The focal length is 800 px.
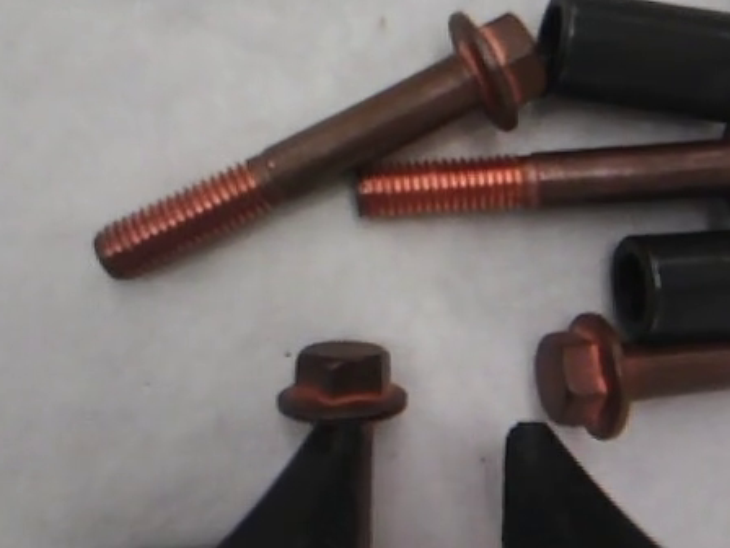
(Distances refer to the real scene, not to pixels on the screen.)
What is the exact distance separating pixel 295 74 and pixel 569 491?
75mm

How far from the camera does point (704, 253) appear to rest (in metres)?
0.12

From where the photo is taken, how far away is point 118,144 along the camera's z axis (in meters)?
0.13

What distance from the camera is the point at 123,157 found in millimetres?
127

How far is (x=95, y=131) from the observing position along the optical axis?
127 mm

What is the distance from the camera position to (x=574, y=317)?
136 mm

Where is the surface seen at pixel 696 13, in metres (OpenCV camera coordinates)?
(0.052, -0.041, 0.122)

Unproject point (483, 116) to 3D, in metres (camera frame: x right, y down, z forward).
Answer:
(0.020, -0.026, 0.131)

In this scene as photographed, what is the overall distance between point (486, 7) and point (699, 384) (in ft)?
0.23

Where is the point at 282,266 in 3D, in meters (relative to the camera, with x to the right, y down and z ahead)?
(-0.013, -0.001, 0.131)

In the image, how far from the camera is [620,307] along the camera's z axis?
0.435ft

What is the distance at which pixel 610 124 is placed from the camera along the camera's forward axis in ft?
0.44

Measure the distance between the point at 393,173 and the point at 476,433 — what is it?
46mm

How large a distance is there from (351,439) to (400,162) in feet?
0.15

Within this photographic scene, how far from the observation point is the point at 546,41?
126mm

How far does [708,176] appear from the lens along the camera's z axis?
0.415 ft
